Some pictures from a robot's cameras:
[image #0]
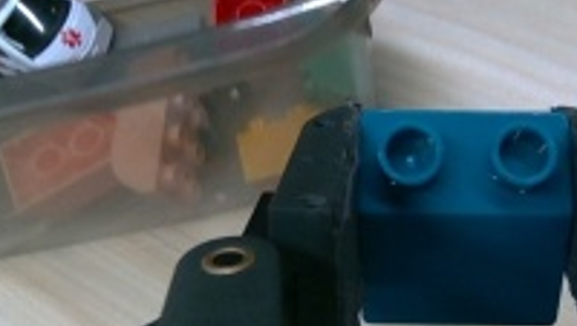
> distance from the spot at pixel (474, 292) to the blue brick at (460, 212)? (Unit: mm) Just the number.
15
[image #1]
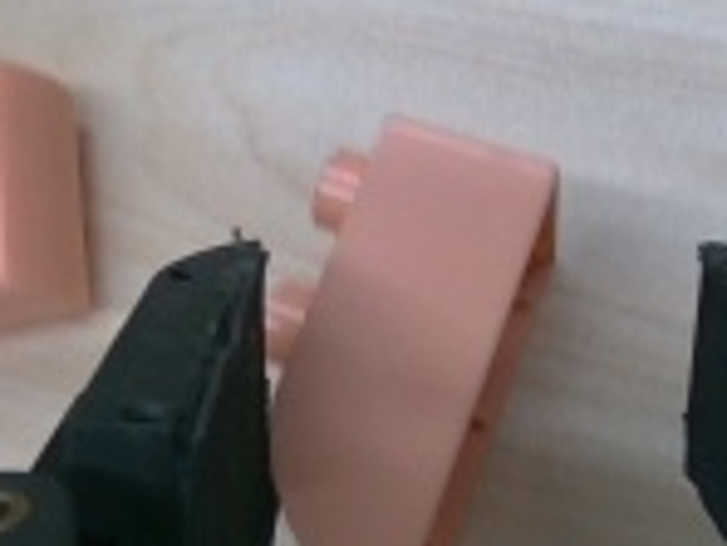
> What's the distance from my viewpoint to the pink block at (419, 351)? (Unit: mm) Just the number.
98
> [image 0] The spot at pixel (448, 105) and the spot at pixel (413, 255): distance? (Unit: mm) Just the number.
176
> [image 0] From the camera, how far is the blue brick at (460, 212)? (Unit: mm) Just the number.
87
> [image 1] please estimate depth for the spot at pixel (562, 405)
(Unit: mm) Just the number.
134
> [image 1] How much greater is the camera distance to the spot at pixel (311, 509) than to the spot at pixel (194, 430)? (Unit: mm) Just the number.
26
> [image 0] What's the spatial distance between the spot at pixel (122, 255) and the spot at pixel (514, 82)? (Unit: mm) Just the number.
175
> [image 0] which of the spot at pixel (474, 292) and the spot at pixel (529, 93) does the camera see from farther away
spot at pixel (529, 93)
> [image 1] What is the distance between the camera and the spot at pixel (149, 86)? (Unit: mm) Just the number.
155
